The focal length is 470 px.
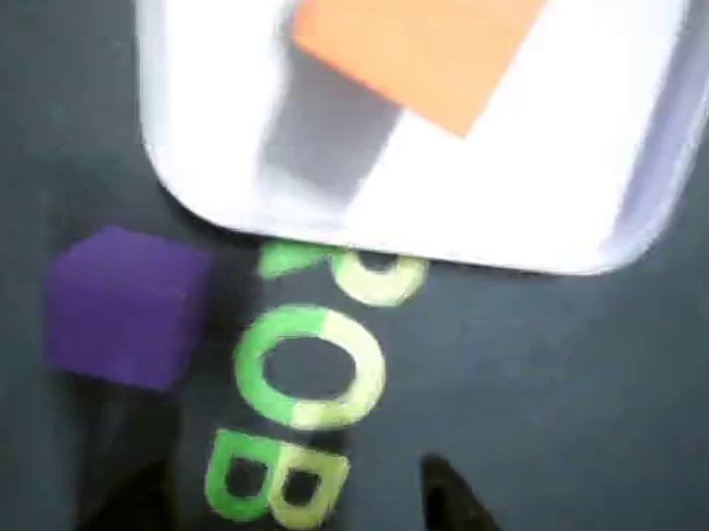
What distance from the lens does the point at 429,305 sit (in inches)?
5.16

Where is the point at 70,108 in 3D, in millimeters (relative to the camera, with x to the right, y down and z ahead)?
(-69, -38, 116)

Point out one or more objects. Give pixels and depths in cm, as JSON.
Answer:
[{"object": "green lettering", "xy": [296, 394], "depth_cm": 14.2}]

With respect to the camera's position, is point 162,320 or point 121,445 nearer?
point 162,320

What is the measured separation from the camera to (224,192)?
0.119 metres

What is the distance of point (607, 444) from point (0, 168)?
0.623 ft

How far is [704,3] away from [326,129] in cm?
9.1

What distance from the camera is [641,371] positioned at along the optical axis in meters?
0.137

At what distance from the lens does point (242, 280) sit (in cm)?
12.9

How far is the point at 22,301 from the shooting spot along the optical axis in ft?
0.433

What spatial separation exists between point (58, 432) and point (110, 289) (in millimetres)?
77

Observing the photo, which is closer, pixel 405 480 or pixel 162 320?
pixel 162 320

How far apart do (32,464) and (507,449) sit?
0.503ft

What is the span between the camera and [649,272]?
0.127 m

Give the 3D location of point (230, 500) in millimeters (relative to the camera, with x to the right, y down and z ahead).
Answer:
(-42, 79, 156)

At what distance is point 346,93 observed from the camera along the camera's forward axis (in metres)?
0.116

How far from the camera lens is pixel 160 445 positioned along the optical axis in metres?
0.148
